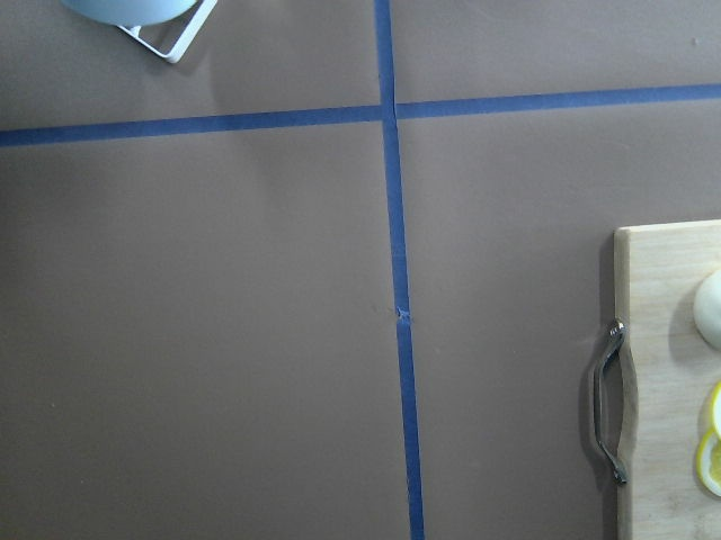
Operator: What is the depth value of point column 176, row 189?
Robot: 13.0 inches
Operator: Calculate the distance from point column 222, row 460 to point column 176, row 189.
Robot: 7.2 inches
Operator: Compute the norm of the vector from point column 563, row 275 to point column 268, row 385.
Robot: 8.3 inches
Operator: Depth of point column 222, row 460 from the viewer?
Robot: 13.8 inches
